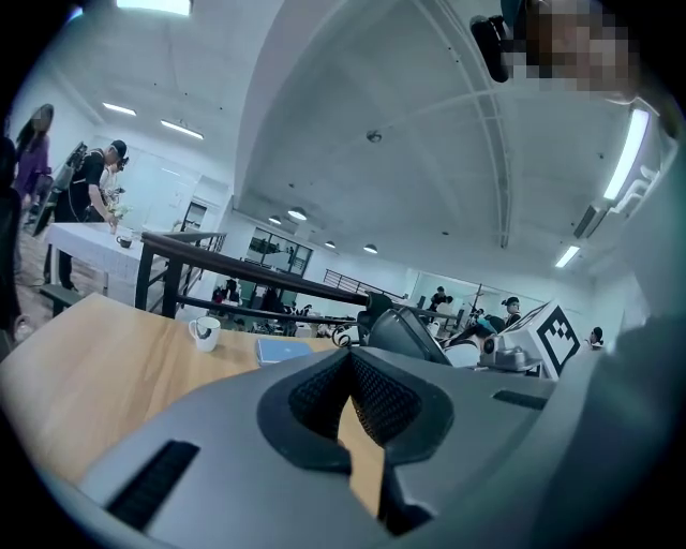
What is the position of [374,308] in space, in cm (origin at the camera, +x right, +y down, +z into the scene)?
(21.6, 26.4, 112.6)

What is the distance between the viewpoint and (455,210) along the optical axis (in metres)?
3.25

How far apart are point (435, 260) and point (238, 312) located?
18.958ft

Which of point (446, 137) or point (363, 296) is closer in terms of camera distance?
point (363, 296)

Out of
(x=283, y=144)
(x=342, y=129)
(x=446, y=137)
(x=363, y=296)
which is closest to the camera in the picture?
(x=363, y=296)

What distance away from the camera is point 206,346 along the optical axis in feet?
1.26

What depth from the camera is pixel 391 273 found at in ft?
20.00

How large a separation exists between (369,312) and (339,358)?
1.04m

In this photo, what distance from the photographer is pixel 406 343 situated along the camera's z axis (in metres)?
0.14

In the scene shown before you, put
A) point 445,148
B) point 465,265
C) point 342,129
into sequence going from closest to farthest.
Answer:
point 445,148, point 342,129, point 465,265

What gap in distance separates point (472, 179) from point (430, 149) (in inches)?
38.85

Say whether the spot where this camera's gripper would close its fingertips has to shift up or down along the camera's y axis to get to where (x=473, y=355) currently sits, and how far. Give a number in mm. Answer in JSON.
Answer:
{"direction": "down", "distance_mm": 419}

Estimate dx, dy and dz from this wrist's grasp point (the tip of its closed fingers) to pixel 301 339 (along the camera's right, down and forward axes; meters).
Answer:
(-0.217, 0.282, 0.638)

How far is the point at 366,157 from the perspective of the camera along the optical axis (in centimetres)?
260.8

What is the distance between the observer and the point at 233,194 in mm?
3773

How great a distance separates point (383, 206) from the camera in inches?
161.30

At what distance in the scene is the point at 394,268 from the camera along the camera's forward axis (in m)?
6.13

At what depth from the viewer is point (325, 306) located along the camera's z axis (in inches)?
239.07

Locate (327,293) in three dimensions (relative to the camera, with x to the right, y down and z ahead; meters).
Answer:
(-0.107, 0.140, 1.019)

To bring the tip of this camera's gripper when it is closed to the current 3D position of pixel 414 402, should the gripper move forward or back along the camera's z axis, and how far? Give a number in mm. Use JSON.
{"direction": "back", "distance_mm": 58}

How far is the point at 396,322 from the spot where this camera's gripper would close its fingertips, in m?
0.06

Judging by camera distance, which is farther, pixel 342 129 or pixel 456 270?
pixel 456 270

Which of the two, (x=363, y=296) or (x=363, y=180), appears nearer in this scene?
(x=363, y=296)

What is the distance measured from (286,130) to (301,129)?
0.961 ft

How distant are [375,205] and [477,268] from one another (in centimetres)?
398.2

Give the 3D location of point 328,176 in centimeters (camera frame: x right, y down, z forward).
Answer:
(-36.6, -221.3, 345.1)

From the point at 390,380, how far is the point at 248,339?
2.230 feet
